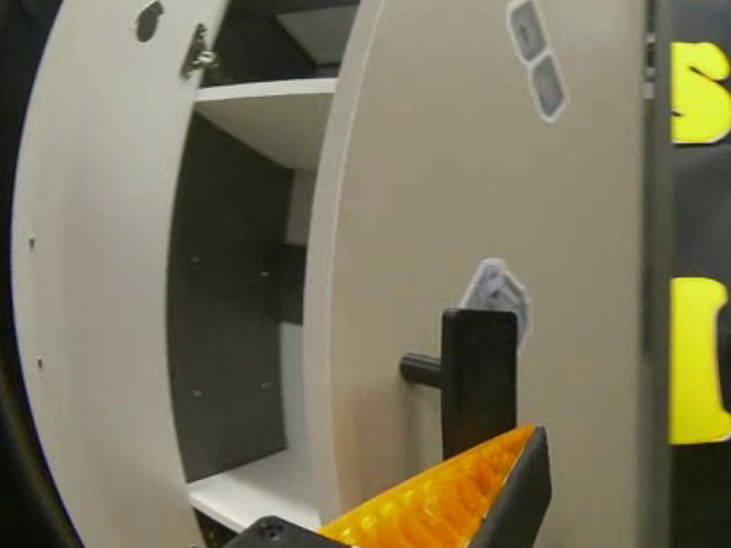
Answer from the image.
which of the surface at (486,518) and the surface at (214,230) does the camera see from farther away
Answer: the surface at (214,230)
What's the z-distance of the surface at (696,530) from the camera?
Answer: 64.0cm
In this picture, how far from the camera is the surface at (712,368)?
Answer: 64.1cm
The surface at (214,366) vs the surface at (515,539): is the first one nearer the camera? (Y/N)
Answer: N
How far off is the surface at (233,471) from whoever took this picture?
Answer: 70.3cm
